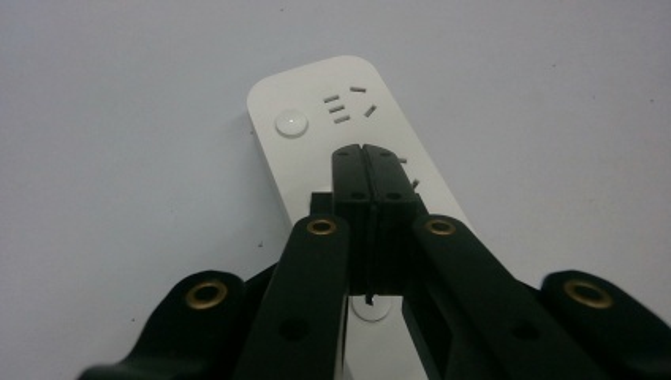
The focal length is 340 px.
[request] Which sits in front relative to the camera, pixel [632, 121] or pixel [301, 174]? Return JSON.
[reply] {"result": "pixel [301, 174]"}
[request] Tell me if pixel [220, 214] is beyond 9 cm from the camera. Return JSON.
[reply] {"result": true}
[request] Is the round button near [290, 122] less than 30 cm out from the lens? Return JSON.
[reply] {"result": true}
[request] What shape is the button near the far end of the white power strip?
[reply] Round
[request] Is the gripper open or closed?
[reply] The gripper is closed.
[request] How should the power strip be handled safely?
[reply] Keep it dry; don't poke the slots.
